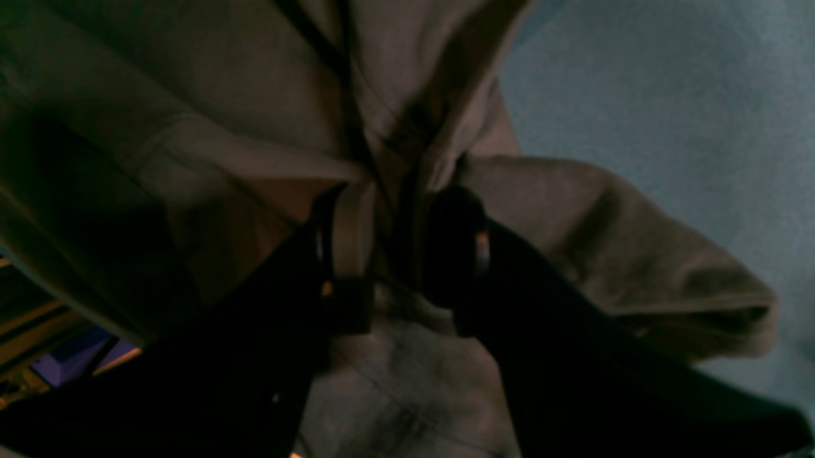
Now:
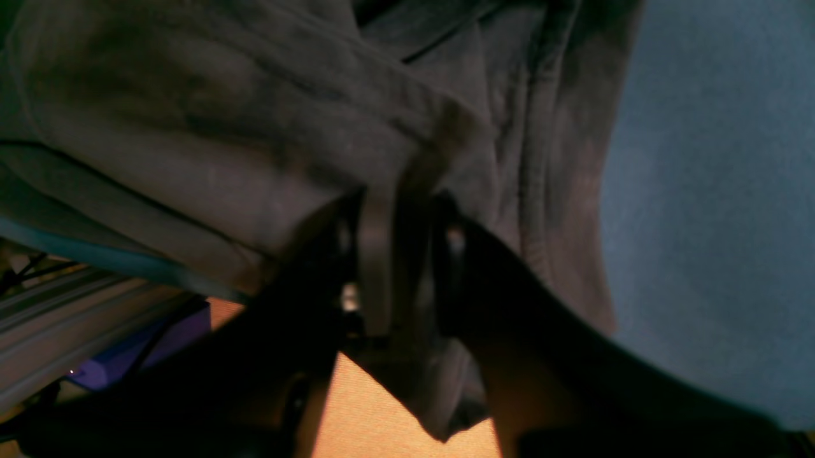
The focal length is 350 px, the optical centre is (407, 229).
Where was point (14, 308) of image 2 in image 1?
out of view
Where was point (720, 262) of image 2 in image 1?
out of view
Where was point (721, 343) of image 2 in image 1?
out of view
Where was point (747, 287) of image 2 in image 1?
out of view
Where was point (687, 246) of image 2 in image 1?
out of view
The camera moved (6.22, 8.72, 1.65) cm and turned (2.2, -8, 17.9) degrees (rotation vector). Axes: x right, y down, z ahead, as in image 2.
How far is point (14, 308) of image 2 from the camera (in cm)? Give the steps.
In image 1: out of view, so can't triangulate
Estimated depth ~ 27.0 cm
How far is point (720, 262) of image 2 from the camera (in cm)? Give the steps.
In image 1: out of view, so can't triangulate
Estimated depth ~ 12.7 cm
